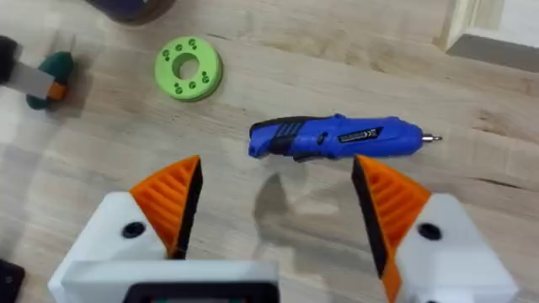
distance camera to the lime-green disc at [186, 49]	41.4 cm.
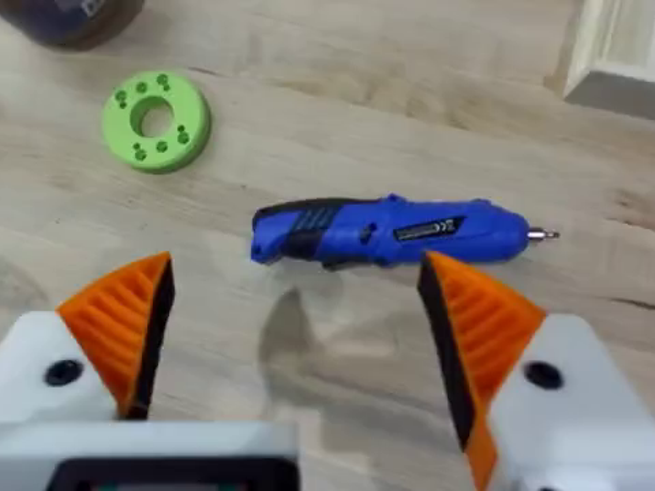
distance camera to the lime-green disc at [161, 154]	41.1 cm.
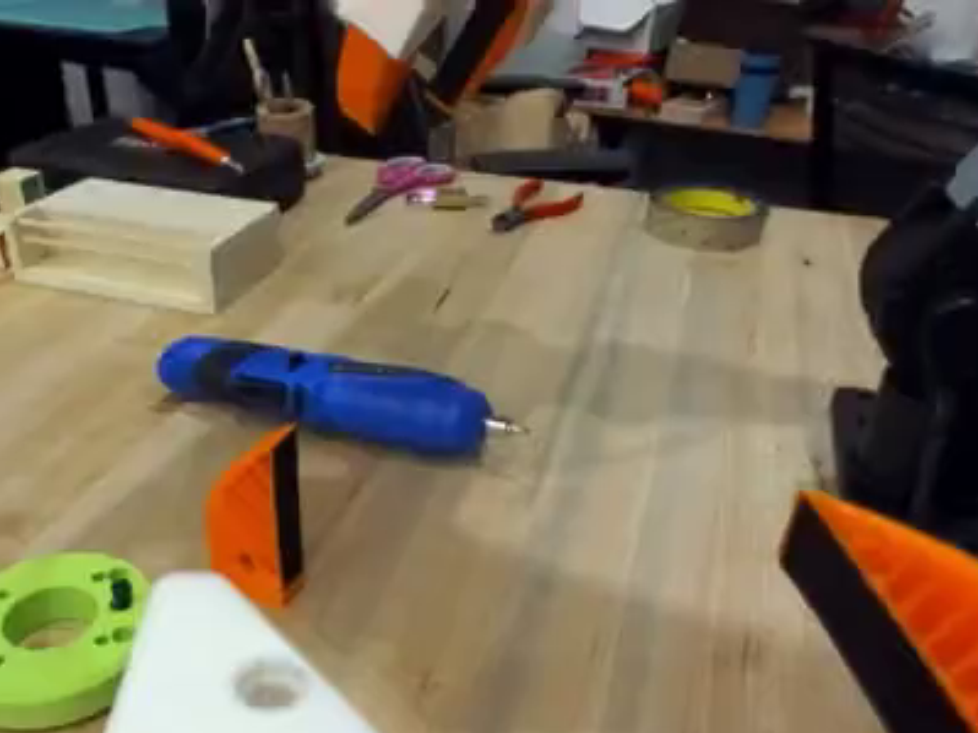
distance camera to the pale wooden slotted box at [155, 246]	66.7 cm.
